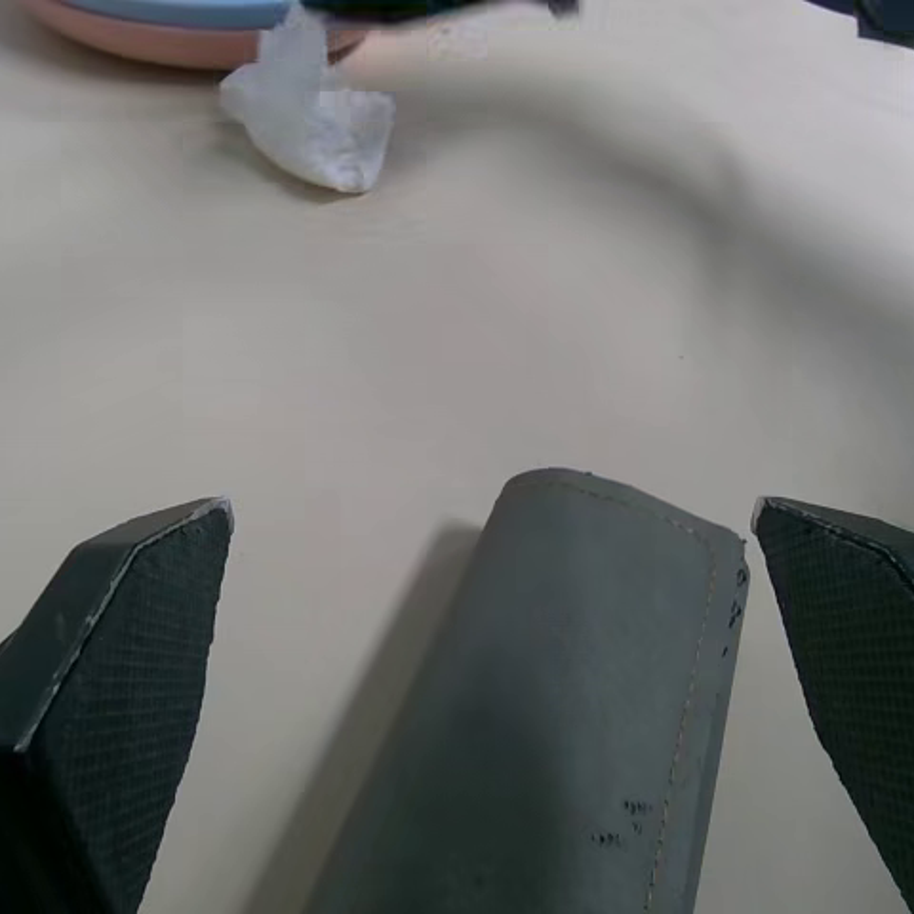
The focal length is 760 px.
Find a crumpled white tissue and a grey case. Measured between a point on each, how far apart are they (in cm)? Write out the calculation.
Crumpled white tissue: pixel (309, 119), depth ≈ 27.4 cm
Grey case: pixel (577, 707), depth ≈ 13.5 cm
Difference across the image ≈ 18.4 cm
Depth difference = 27.4 - 13.5 = 13.9 cm
Total distance = √(difference across the image² + depth difference²) = √(18.4² + 13.9²) = 23.1 cm
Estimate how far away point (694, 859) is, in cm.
12.1
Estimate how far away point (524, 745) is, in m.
0.130
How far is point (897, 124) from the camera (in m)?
0.397
